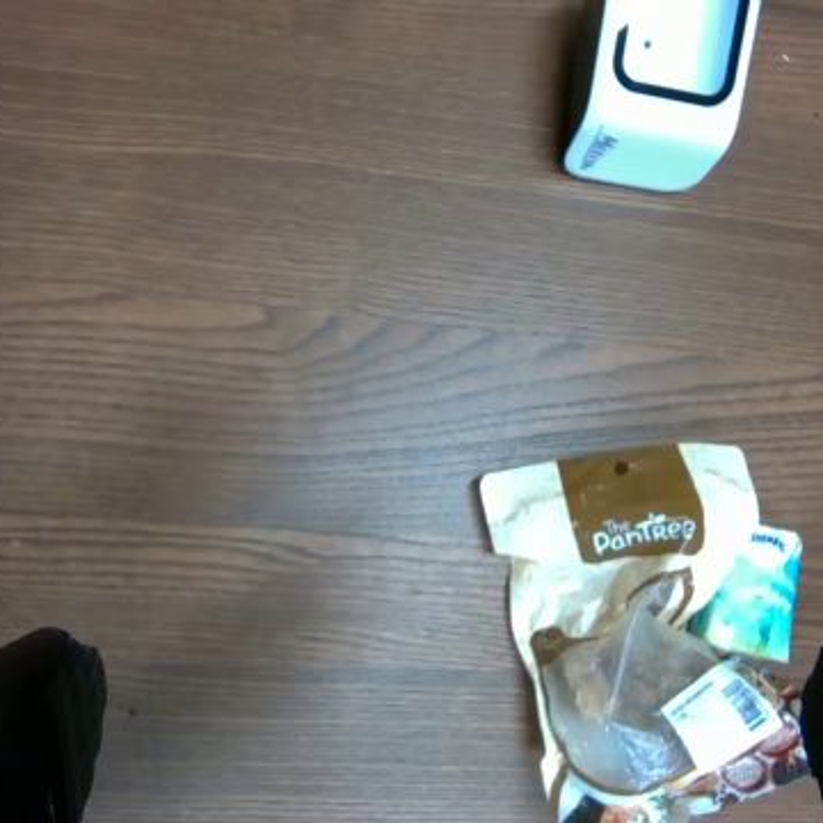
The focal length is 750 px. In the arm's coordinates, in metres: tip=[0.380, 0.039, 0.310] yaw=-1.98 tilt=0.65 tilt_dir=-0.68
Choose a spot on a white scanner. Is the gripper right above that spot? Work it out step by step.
White scanner: at (661, 58)
Spot straight below the gripper: (326, 570)
Error right in the image ≈ 0.169 m
Error up in the image ≈ 0.281 m
Image right, in the arm's axes = (cos(yaw), sin(yaw)) = (cos(-1.98), sin(-1.98)) = (-0.398, -0.917)
Image up, in the arm's axes = (-sin(yaw), cos(yaw)) = (0.917, -0.398)
Move = error right × image right + error up × image up = 0.169 × (-0.398, -0.917) + 0.281 × (0.917, -0.398) = (0.190, -0.267) m
Target = tip + move = (0.380, 0.039) + (0.190, -0.267) = (0.570, -0.228) m
Distance to move = √(0.190² + (-0.267)²) = 0.328 m
Lined up (within 0.02 m)? 0.328 ≥ 0.02, so no
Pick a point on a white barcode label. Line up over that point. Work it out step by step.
White barcode label: at (723, 718)
Spot straight below the gripper: (326, 570)
Error right in the image ≈ 0.195 m
Error up in the image ≈ -0.070 m
Image right, in the arm's axes = (cos(yaw), sin(yaw)) = (cos(-1.98), sin(-1.98)) = (-0.398, -0.917)
Image up, in the arm's axes = (-sin(yaw), cos(yaw)) = (0.917, -0.398)
Move = error right × image right + error up × image up = 0.195 × (-0.398, -0.917) + (-0.070) × (0.917, -0.398) = (-0.142, -0.151) m
Target = tip + move = (0.380, 0.039) + (-0.142, -0.151) = (0.238, -0.112) m
Distance to move = √((-0.142)² + (-0.151)²) = 0.207 m
Lined up before moving (within 0.02 m)? 0.207 ≥ 0.02, so no
